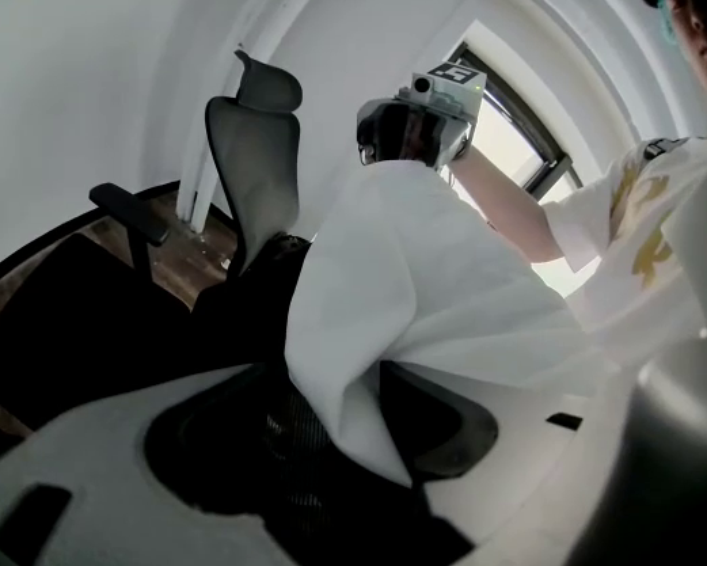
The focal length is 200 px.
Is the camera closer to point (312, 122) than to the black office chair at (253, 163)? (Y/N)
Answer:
N
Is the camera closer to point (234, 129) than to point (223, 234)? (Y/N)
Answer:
Y
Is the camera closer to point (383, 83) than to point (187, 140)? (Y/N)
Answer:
Y
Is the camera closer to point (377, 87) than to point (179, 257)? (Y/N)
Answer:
Y
